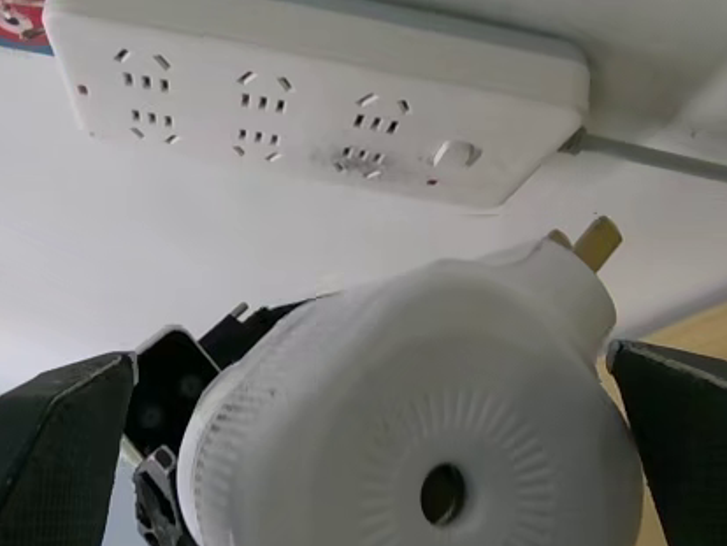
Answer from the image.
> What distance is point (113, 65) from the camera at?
230 mm.
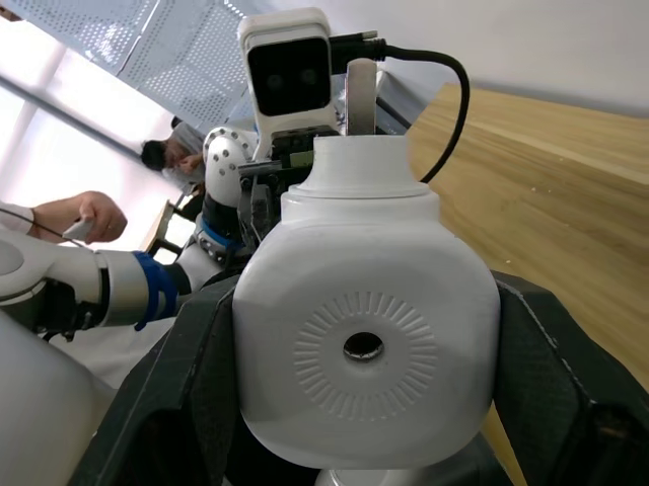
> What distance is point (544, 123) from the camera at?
451 mm.
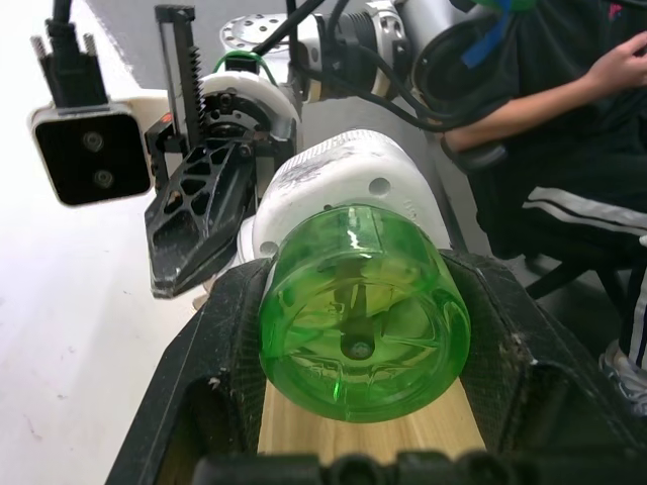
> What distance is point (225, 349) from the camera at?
64 mm.
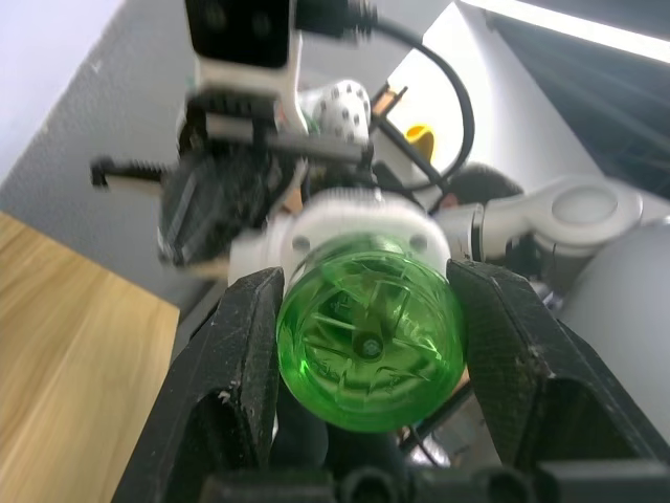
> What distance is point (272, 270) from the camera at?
101 mm.
